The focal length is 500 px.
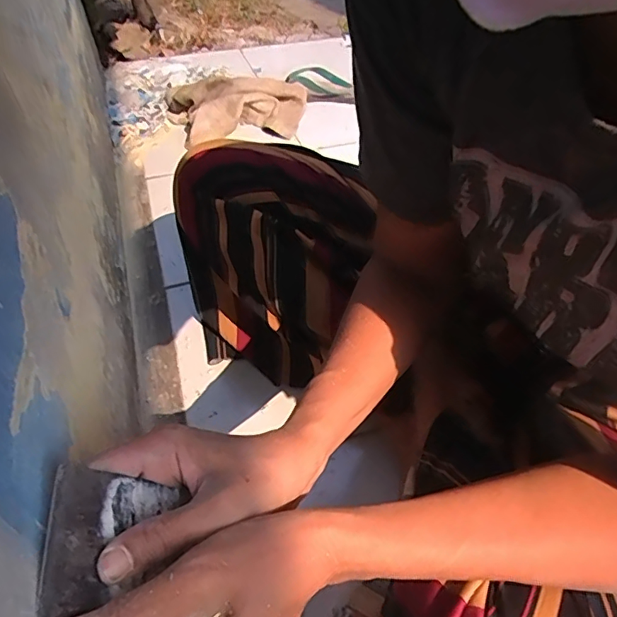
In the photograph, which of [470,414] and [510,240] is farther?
[470,414]

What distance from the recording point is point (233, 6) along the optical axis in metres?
2.018

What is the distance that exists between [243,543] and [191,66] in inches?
50.67

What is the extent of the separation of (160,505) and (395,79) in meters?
0.255

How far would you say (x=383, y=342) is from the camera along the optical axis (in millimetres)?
355

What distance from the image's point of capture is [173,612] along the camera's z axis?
0.673 ft

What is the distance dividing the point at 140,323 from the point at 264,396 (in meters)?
0.207

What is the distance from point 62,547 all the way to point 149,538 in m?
0.035

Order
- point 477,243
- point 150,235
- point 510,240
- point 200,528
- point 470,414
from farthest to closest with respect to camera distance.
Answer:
point 150,235, point 470,414, point 477,243, point 510,240, point 200,528

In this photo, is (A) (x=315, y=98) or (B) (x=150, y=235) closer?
(B) (x=150, y=235)

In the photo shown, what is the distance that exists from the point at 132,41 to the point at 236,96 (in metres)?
0.817

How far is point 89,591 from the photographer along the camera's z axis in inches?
8.32

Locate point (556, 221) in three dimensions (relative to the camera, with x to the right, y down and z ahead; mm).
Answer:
(123, -43, 248)

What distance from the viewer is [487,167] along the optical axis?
26.5cm

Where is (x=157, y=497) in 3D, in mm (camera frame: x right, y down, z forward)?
(-78, 98, 258)

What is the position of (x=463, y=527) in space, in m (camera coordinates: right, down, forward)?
(0.079, 0.113, 0.257)

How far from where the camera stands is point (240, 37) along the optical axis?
1.693 metres

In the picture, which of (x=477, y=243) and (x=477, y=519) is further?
(x=477, y=243)

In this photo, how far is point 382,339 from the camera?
355 millimetres

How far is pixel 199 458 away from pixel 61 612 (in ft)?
0.275

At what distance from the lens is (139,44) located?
1598 millimetres

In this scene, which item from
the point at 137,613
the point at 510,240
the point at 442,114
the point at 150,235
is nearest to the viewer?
the point at 137,613

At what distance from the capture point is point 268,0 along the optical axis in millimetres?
2049
